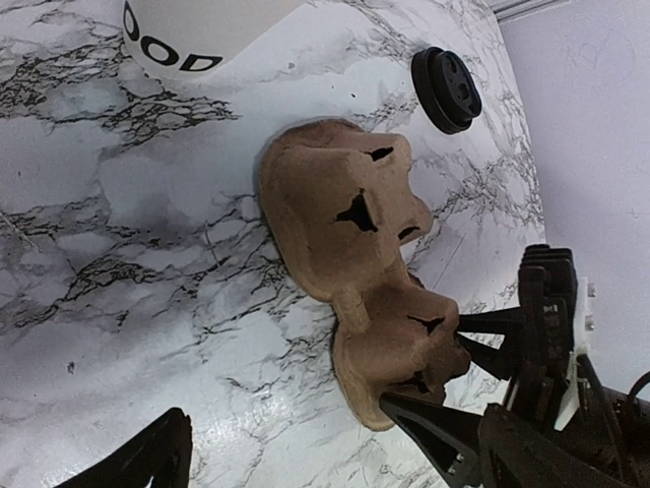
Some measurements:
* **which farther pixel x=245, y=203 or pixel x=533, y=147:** pixel x=533, y=147
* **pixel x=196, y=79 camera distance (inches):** 6.0
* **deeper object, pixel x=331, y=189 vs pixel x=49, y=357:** pixel x=331, y=189
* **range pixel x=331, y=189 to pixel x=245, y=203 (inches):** 1.8
